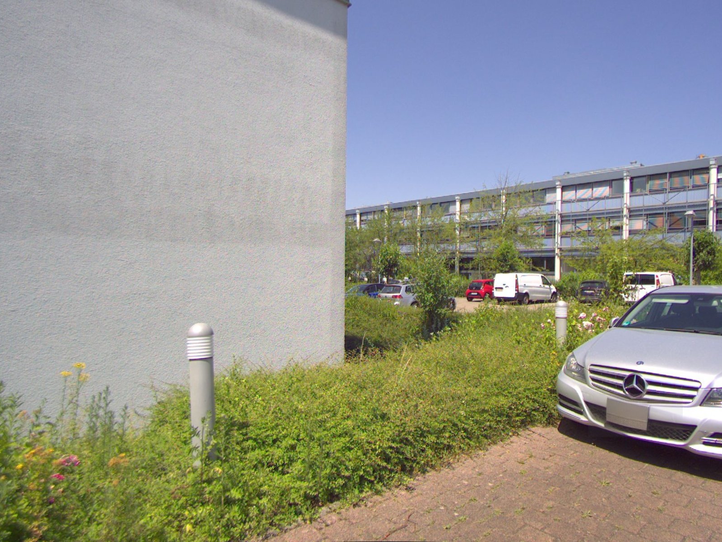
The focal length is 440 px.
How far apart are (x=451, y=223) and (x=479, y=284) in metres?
19.5

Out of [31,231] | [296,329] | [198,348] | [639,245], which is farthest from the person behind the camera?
[639,245]

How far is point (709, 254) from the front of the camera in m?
20.3

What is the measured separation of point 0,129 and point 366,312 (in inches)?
526

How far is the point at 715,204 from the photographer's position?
3166 centimetres

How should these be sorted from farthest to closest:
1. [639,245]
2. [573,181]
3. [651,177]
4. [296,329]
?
[573,181]
[651,177]
[639,245]
[296,329]

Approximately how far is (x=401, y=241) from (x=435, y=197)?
7.59m

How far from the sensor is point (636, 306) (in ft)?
18.3

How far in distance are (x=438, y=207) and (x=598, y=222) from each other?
19313 mm

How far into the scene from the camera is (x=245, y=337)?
7292 mm

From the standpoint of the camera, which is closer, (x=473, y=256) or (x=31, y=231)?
(x=31, y=231)

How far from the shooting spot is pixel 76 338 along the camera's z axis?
5.98 meters

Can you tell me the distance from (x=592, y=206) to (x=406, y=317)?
30.3 m

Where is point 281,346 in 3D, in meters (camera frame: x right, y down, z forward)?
(-1.36, 1.25, 7.69)

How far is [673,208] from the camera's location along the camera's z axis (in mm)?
33904

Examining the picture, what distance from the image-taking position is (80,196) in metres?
5.99

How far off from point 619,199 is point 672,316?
3692cm

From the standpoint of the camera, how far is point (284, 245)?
7.73 meters

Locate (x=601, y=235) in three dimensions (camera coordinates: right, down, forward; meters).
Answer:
(17.97, -2.55, 32.14)

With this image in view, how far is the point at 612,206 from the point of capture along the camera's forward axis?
123 feet

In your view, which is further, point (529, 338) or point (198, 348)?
point (198, 348)

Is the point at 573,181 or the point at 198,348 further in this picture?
the point at 573,181

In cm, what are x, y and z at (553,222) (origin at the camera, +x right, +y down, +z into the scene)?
(1823, -440, 4094)
